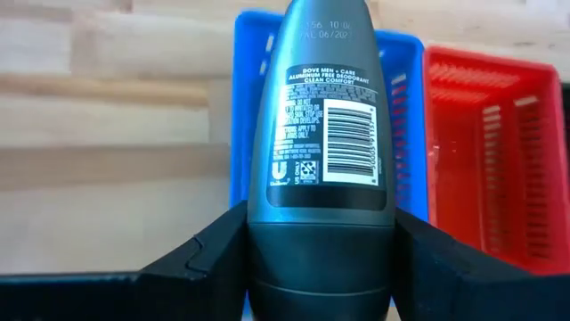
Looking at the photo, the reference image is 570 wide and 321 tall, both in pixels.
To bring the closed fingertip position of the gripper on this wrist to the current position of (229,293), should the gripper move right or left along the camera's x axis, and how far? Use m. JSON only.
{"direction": "left", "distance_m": 0.025}

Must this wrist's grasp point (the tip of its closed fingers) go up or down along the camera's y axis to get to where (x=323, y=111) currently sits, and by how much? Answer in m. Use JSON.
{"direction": "up", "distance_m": 0.034}

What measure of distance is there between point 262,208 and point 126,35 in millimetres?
181

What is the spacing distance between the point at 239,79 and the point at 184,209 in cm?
9.4

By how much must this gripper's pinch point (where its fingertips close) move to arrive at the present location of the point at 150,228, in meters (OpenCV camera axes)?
(-0.098, 0.023, 0.075)

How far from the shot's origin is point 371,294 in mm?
76

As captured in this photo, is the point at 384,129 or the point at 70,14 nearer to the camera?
the point at 384,129

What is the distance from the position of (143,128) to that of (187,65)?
0.054 m

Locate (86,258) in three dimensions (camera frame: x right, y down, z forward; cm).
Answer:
(-12.1, 5.7, 17.1)

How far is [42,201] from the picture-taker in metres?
0.167

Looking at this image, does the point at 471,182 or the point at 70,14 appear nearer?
the point at 70,14

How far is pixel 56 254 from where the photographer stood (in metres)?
0.167

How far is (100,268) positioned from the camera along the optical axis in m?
0.172

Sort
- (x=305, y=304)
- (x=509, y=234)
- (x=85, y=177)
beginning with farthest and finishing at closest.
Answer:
(x=509, y=234)
(x=85, y=177)
(x=305, y=304)

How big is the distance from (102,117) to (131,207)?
6.0 centimetres

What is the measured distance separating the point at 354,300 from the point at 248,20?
0.496 ft

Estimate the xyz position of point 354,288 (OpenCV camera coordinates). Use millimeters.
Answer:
(17, 32, 74)

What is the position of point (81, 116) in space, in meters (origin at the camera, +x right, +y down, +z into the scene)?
(-0.129, -0.029, 0.179)

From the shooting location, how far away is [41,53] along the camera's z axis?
175mm

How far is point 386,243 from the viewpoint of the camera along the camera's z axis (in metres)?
0.081

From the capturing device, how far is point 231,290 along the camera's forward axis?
0.248 ft

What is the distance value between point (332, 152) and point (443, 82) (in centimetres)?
19.1

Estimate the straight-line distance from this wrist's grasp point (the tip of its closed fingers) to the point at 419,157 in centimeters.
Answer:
8.9

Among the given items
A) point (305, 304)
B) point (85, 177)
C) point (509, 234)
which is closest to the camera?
point (305, 304)

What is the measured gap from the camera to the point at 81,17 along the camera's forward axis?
0.185 m

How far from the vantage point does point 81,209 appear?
6.80 inches
